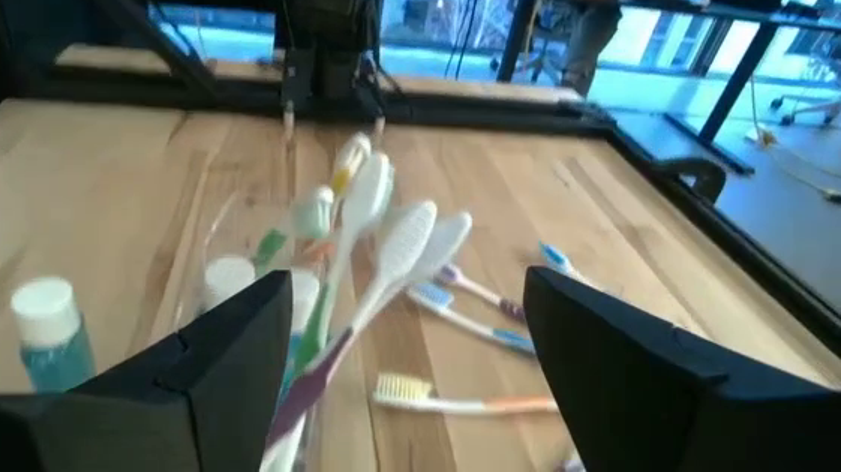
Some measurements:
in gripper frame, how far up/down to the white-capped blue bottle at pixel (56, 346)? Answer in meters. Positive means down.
+0.075
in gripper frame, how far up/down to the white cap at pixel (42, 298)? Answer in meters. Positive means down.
+0.053
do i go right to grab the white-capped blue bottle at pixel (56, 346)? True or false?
False.
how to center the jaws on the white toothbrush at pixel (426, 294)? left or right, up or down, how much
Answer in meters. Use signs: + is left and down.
[-0.029, +0.131]
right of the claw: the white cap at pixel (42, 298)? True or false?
False.
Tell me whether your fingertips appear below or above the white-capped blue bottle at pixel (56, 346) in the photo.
Above.
